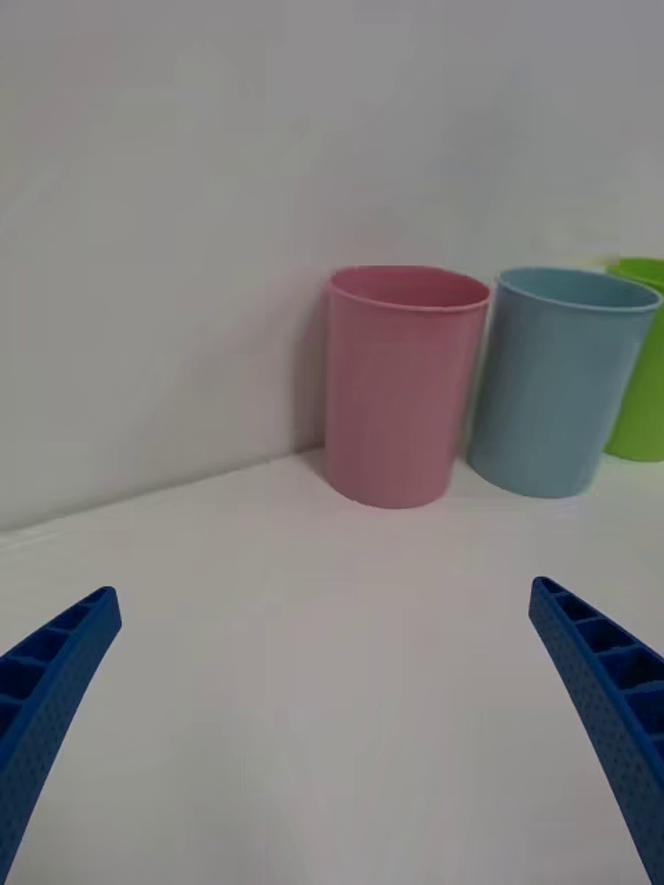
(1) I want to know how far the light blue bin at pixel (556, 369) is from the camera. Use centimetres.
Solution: 53.9 cm
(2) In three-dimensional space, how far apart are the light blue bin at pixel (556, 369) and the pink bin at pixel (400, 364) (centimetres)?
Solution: 16.6 cm
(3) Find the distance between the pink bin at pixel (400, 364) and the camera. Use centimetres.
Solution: 49.9 cm
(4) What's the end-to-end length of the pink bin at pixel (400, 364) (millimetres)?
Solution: 265 mm
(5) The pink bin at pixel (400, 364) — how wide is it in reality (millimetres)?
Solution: 141 mm
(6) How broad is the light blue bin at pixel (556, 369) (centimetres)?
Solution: 14.3 cm
